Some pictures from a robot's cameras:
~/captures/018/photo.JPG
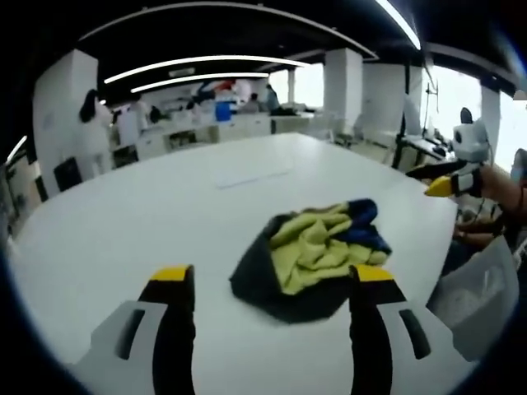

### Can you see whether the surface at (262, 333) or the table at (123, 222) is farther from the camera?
The table at (123, 222).

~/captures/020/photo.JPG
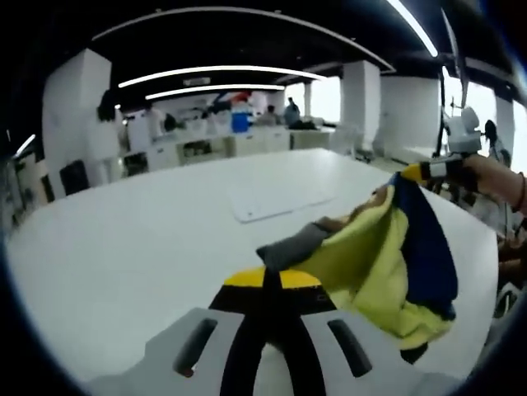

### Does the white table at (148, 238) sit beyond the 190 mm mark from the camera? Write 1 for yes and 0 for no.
1

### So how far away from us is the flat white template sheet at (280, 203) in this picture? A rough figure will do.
About 457 mm from the camera.

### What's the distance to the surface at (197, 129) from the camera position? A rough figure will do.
Close to 1949 mm.

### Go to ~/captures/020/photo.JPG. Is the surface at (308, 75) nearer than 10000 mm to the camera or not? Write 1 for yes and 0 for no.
1

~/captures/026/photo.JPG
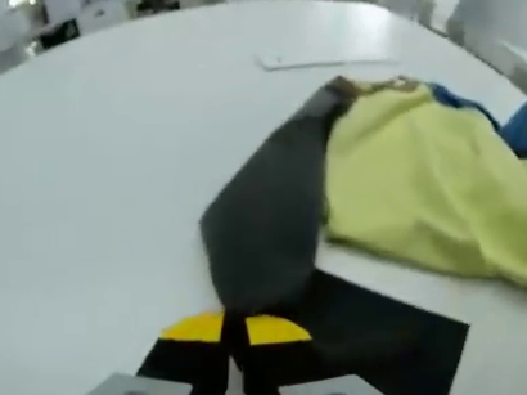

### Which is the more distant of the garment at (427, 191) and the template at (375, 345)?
The garment is the farther one.

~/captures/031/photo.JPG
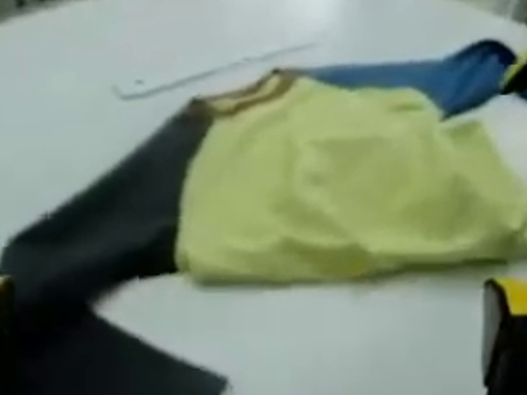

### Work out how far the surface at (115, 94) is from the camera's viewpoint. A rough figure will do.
It's about 462 mm away.

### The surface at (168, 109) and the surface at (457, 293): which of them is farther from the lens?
The surface at (168, 109) is the more distant one.

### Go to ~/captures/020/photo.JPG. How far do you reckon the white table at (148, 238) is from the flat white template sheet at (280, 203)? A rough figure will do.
~339 mm

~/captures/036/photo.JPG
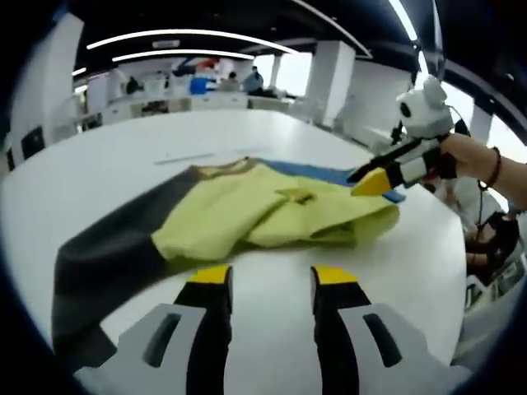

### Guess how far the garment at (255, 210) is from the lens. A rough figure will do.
Approximately 215 mm.

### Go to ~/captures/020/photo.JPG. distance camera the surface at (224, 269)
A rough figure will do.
The camera is 261 mm from the surface at (224, 269).

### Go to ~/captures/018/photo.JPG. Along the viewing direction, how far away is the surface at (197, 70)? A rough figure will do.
4807 mm from the camera.

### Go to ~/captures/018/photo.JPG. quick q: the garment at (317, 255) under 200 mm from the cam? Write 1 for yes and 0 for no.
0

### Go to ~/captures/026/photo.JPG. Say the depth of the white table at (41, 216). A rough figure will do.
The camera is 176 mm from the white table at (41, 216).

